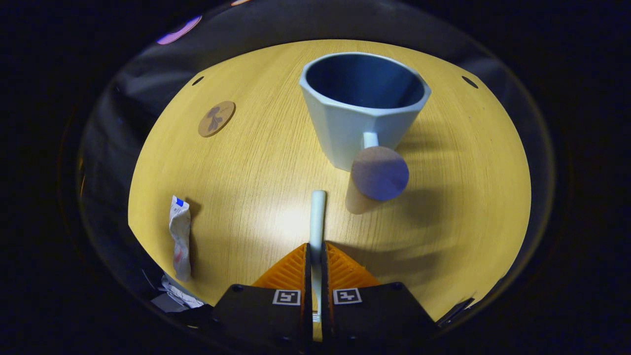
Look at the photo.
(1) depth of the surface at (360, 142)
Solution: 9.2 centimeters
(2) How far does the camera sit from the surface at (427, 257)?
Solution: 12.4 centimeters
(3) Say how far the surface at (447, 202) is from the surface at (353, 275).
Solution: 14.6 centimeters
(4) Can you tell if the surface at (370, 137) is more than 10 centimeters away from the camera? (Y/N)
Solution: N
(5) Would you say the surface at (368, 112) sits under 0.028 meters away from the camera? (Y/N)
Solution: N
